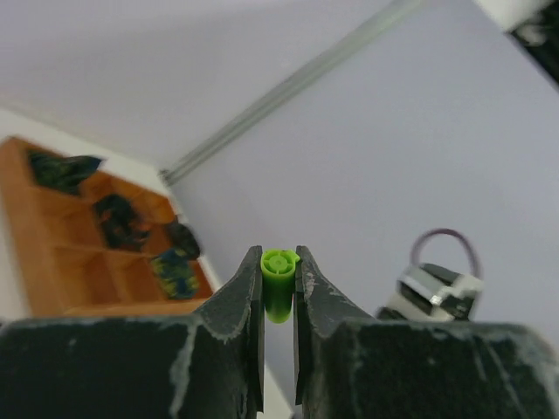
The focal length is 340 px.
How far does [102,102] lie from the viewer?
63.4cm

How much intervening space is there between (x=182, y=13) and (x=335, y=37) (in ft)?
1.42

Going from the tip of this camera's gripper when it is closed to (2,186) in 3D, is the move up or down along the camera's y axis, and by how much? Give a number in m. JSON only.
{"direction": "up", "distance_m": 0.047}

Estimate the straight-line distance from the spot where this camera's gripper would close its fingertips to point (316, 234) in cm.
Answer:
71.9

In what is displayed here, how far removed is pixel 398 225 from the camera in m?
0.82

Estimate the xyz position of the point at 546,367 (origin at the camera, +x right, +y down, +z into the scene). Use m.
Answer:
(0.024, 0.015, 0.031)

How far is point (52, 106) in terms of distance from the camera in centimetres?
58.2

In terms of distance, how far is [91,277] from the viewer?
0.46 m

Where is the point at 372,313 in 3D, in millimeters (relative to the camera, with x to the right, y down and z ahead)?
(207, 248, 803)

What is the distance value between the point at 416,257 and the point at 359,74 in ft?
1.59

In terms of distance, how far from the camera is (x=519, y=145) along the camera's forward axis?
775mm

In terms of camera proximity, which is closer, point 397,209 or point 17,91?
point 17,91

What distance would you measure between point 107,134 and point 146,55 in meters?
0.21

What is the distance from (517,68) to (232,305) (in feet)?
3.19

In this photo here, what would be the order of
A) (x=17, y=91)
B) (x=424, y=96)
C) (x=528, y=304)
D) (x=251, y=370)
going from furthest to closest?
(x=424, y=96) → (x=528, y=304) → (x=17, y=91) → (x=251, y=370)

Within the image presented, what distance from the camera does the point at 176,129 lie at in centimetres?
83.1

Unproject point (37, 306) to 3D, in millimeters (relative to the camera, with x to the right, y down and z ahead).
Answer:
(-267, 106, 364)

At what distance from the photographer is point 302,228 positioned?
2.862ft

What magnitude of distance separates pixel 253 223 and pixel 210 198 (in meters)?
0.14

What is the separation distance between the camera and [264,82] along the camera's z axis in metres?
0.86

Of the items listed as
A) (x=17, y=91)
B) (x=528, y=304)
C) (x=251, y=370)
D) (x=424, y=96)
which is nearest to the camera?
(x=251, y=370)

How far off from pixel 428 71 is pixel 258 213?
56.0cm

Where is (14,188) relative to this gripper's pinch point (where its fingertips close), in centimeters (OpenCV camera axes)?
(-32.9, -4.4, 26.3)

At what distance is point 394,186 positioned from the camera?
831 millimetres

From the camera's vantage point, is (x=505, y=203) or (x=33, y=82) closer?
(x=33, y=82)

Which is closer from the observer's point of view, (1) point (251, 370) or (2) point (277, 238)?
(1) point (251, 370)

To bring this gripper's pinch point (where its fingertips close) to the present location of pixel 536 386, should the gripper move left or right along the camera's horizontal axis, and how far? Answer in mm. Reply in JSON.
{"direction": "right", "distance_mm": 25}
